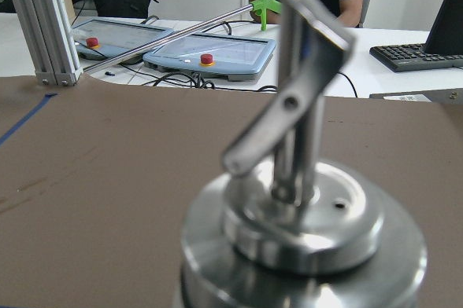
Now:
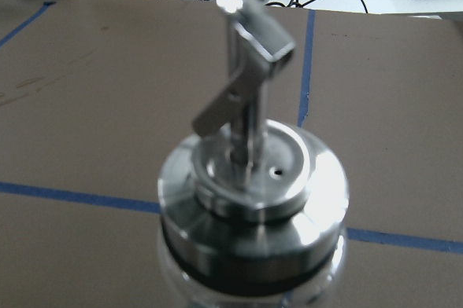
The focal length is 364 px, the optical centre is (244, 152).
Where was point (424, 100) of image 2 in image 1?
[426, 190]
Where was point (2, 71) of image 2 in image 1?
[4, 172]
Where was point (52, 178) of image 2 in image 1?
[59, 299]
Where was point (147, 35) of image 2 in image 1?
[149, 127]
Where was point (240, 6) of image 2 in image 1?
moved
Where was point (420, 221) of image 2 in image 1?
out of view
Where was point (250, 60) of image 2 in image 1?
moved
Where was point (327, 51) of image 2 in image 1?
[326, 139]
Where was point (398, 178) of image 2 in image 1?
hidden
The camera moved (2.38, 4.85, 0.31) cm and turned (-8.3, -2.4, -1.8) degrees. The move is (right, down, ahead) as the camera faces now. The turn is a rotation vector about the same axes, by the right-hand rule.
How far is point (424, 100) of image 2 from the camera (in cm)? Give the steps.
In image 1: (426, 190)
Lens distortion: small
Corrected for the turn = (426, 190) rotated by (8.3, 2.4, 1.8) degrees = (444, 143)
Disparity in y = 143 - 100 = 43 px
Pixels from centre = 143 - 152 = -9 px
Depth = (focal length * move down - pixels from centre * move ahead) / disparity = (364 * 4.85 - (-9) * 0.31) / 43 = (1765.4 - (-2.79)) / 43 = 1768.19 / 43 = 41.1 cm
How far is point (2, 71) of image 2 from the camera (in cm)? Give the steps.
In image 1: (4, 172)
Lens distortion: small
Corrected for the turn = (4, 172) rotated by (8.3, 2.4, 1.8) degrees = (25, 112)
Disparity in y = 112 - 71 = 41 px
Pixels from centre = 112 - 152 = -40 px
Depth = (focal length * move down - pixels from centre * move ahead) / disparity = (364 * 4.85 - (-40) * 0.31) / 41 = (1765.4 - (-12.4)) / 41 = 1777.8 / 41 = 43.4 cm
